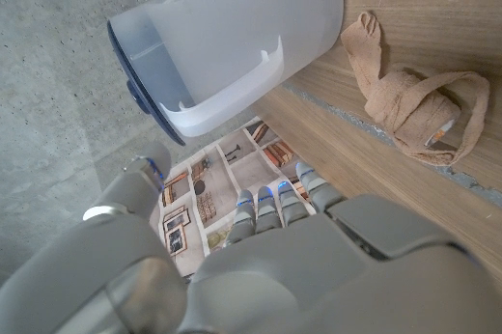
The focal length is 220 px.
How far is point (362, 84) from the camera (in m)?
0.305
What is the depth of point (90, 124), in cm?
84.4
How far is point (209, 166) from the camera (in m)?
0.947
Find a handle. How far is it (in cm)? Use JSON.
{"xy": [199, 119], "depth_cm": 22.2}
